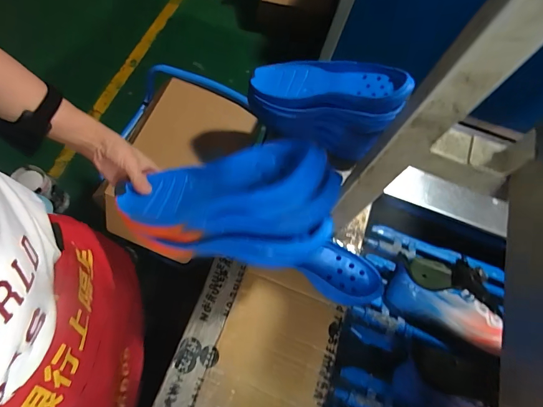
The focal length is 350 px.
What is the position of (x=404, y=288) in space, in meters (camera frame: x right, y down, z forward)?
(0.232, 0.151, 0.655)

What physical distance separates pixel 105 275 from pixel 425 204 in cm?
59.9

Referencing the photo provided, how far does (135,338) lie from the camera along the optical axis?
1.990 ft

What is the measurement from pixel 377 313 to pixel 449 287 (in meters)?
0.126

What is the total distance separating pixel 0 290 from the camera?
20.1 cm

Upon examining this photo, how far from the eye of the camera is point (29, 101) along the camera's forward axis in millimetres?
404

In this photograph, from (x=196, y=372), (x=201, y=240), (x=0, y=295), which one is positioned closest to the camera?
(x=0, y=295)

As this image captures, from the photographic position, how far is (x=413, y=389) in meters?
0.584

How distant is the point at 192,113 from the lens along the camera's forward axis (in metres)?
0.896

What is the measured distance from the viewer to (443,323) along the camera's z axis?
0.643 metres

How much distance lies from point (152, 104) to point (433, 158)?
74.3 cm

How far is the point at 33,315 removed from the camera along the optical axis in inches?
9.24

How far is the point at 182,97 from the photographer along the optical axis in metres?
0.907

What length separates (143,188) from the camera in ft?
1.531

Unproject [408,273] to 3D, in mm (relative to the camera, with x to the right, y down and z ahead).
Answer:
(241, 125, 663)

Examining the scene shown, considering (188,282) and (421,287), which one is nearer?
(421,287)

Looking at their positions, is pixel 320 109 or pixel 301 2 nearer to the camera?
pixel 320 109

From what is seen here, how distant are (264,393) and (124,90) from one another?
62.07 inches

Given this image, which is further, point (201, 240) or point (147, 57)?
point (147, 57)

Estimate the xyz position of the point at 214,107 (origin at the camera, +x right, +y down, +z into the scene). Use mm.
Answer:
(-150, -248, 899)

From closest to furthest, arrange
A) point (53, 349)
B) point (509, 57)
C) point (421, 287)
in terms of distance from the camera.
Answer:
1. point (509, 57)
2. point (53, 349)
3. point (421, 287)

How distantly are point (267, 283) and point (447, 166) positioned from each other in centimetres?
32.9

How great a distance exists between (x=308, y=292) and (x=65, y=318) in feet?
1.261
